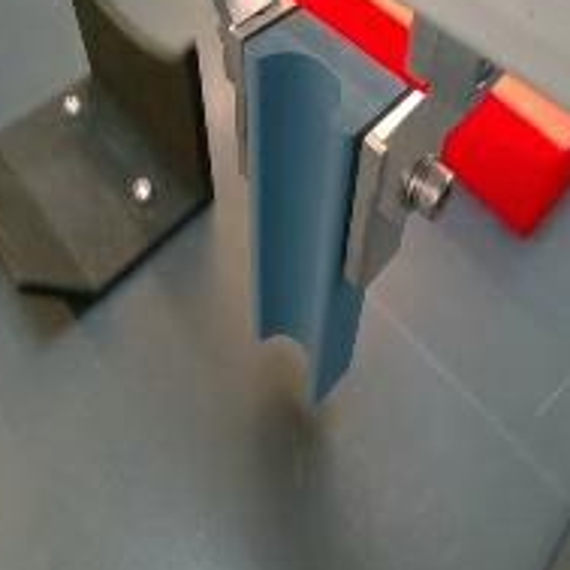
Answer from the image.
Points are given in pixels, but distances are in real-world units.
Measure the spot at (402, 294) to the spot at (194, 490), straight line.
12.4 cm

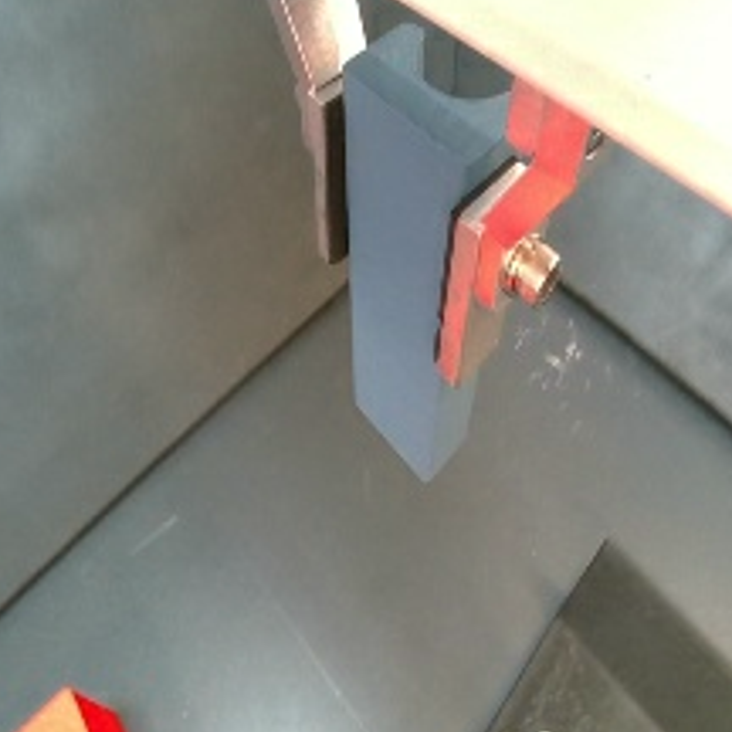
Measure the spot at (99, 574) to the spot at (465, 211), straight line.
26.6 cm

